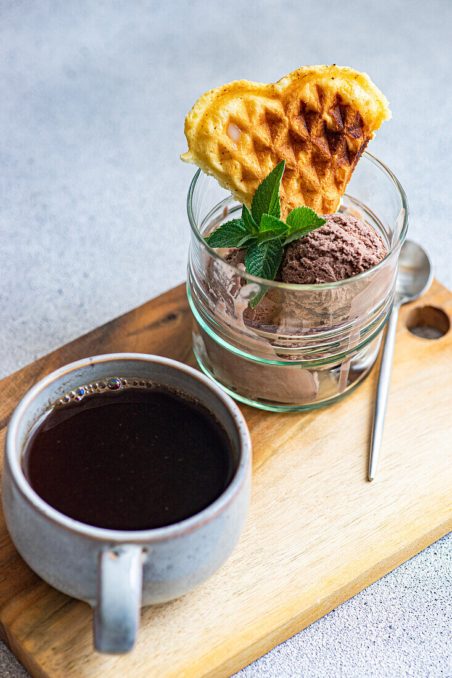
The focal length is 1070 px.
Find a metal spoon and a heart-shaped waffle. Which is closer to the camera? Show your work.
Metal spoon: pixel (404, 293), depth ≈ 49.5 cm
Heart-shaped waffle: pixel (288, 134), depth ≈ 42.3 cm
Depths: 42.3 < 49.5
Answer: heart-shaped waffle
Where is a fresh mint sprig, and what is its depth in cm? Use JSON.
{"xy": [265, 229], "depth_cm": 40.6}
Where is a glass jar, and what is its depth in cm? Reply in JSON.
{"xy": [291, 315], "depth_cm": 40.7}
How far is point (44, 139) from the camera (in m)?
0.64
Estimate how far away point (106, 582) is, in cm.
33.2
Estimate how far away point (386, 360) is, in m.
0.46
